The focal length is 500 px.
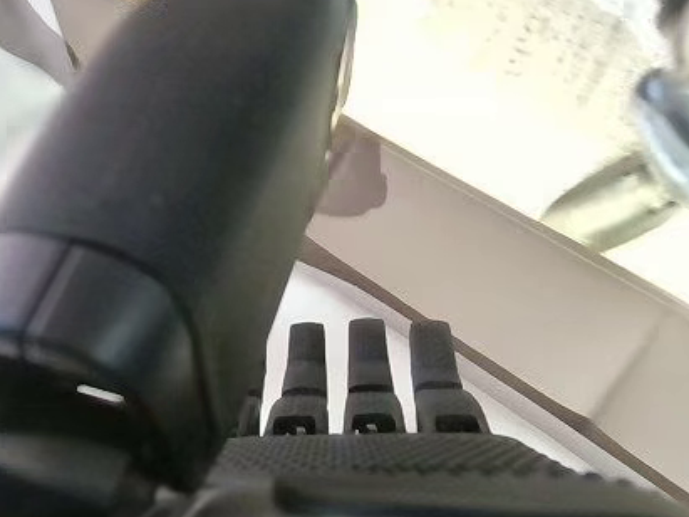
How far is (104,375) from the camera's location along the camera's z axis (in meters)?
0.047

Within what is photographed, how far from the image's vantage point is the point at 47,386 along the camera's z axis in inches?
1.88

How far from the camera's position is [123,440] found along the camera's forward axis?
0.051 m

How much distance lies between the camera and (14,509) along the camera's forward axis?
4.7 cm

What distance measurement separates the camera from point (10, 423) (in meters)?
0.051

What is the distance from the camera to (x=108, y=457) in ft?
0.164
